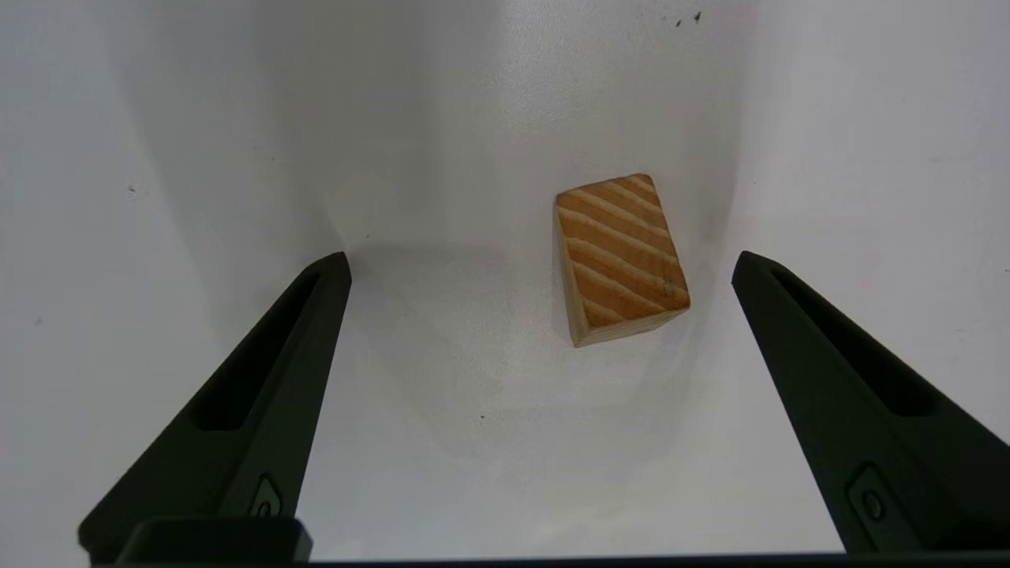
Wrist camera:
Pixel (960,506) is 8.9 cm above the table.
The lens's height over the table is 12.1 cm.
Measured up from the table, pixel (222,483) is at 7.0 cm.
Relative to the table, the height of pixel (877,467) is 7.8 cm.
